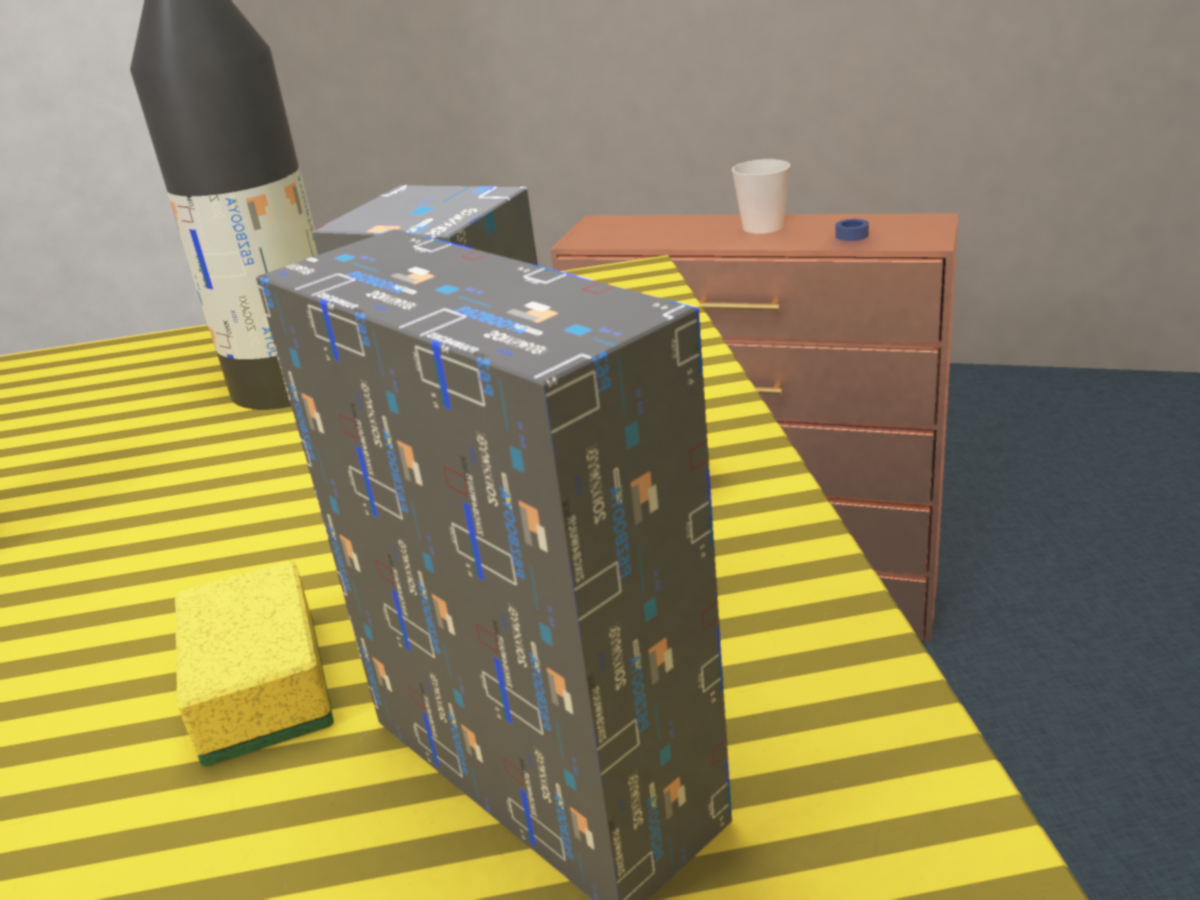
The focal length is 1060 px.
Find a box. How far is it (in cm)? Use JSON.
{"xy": [522, 538], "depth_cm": 30.1}
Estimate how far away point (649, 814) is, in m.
0.35
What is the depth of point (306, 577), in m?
0.56
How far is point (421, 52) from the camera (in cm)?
288.4
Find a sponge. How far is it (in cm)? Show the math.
Location: (248, 664)
Endpoints: (177, 683), (317, 644)
Span in the image = √((317 - 177)² + (683 - 644)²) = 145 px
True span ≈ 5.8 cm
Distance from the camera = focal length · true span / span in the image = 1060 · 5.8 / 145 = 42.4 cm
